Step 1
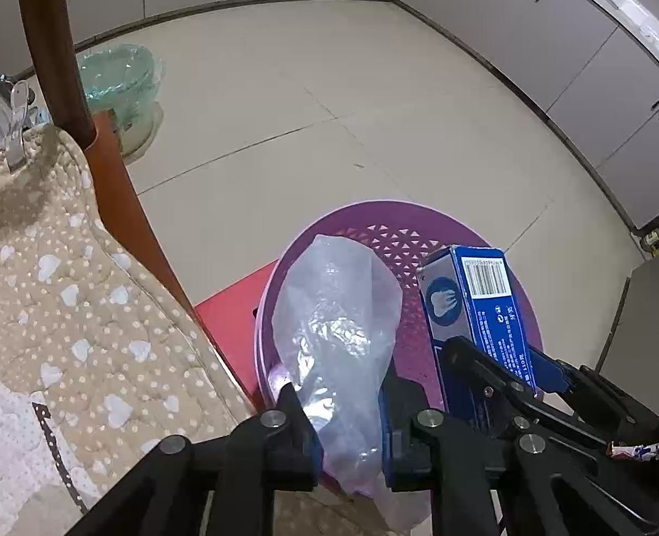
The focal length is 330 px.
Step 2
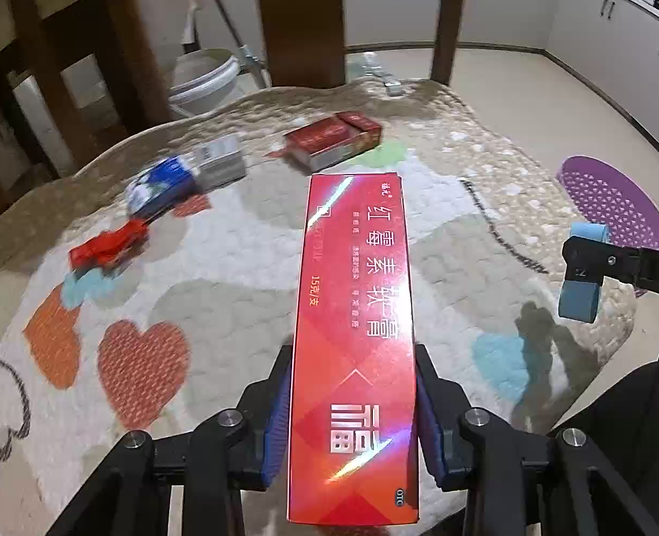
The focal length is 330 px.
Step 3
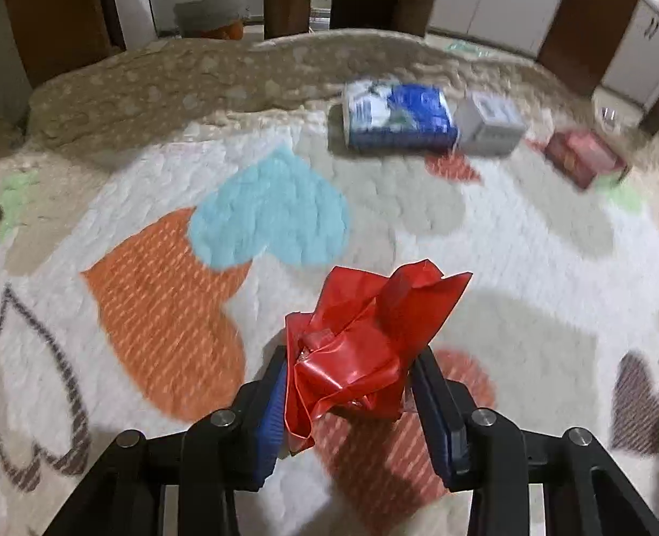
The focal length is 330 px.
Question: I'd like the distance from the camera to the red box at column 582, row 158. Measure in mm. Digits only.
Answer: 198

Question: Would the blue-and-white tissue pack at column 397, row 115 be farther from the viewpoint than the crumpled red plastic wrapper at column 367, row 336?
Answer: yes

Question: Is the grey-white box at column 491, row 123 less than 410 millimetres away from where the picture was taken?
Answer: yes

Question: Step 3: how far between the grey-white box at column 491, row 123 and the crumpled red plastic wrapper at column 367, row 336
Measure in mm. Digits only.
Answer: 176

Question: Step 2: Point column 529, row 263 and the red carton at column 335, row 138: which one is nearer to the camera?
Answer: point column 529, row 263

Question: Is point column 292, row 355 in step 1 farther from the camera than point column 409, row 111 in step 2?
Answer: no

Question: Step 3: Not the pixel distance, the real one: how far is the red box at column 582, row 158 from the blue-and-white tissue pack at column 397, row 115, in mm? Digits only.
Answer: 160

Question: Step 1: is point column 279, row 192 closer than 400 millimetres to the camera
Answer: no

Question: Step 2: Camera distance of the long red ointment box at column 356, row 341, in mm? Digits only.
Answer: 102

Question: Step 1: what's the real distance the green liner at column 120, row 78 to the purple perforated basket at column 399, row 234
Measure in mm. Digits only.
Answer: 720

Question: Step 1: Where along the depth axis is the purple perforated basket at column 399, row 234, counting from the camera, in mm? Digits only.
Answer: 274

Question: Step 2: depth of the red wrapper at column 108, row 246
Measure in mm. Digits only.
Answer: 255

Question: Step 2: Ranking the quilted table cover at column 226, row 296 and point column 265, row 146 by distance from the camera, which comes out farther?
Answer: point column 265, row 146

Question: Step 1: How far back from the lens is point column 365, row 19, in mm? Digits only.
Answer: 1347

